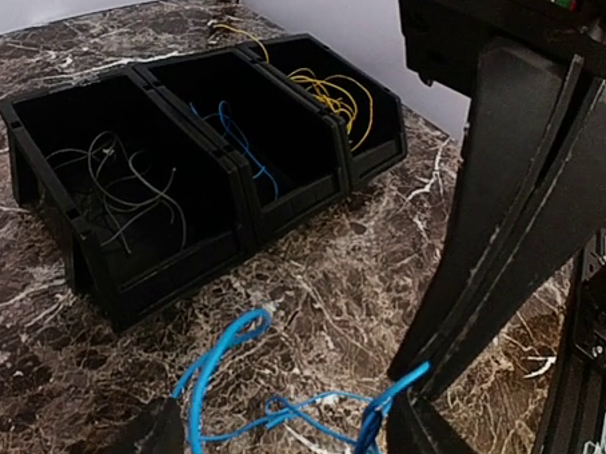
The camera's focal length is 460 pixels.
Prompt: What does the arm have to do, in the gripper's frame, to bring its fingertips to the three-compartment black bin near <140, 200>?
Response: 11.3 centimetres left, then 7.7 centimetres down, then 25.7 centimetres forward

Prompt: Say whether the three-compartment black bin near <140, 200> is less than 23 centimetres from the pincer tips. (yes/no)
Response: no

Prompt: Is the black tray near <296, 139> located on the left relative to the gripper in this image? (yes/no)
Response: no

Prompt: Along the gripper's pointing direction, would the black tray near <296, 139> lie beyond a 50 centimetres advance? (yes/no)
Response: no

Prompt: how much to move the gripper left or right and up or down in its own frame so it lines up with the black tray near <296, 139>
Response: 1.5 centimetres right, then 5.2 centimetres down

